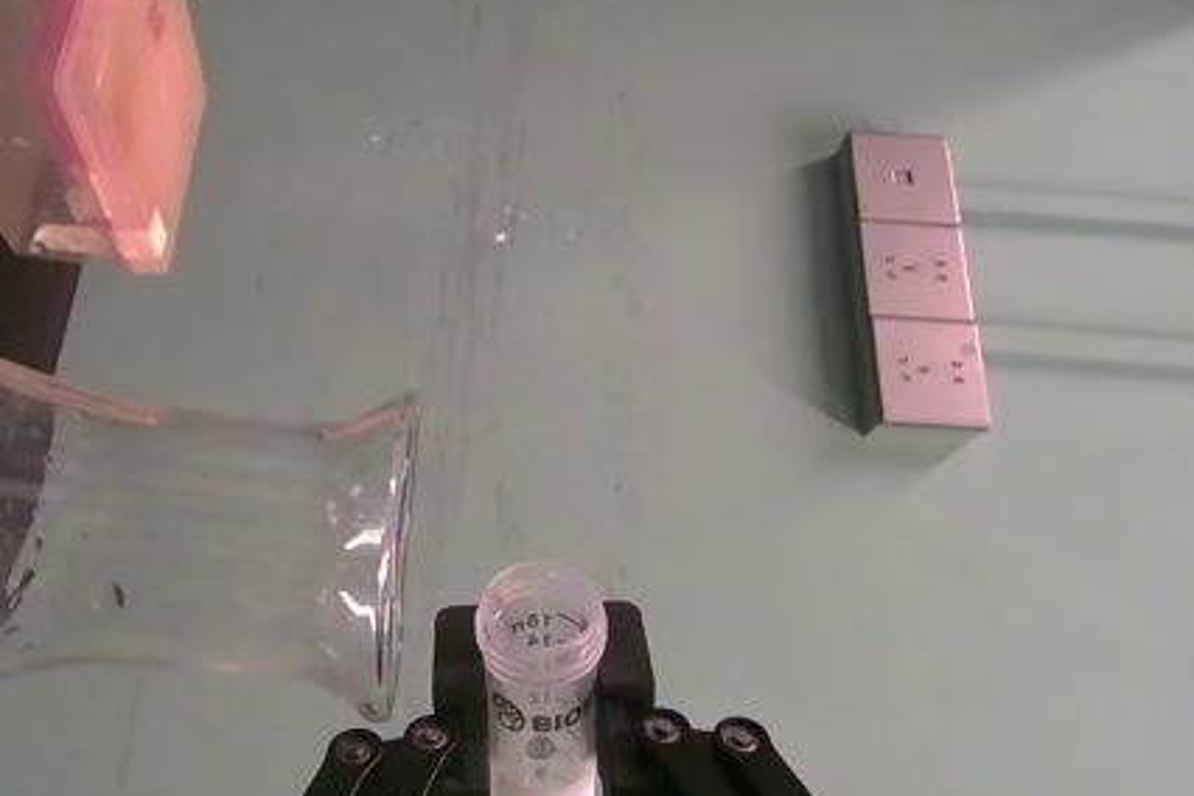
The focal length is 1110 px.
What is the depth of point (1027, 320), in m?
0.873
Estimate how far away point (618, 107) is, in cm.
92.7
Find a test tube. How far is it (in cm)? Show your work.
Location: (539, 620)
Opposite edges: (489, 711), (595, 711)
Size in the image = 595 - 489 = 106 px
Actual size: about 1.4 cm
Depth = focal length * actual size / size in the image = 1110 * 1.4 / 106 = 14.7 cm
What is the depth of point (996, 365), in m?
0.854
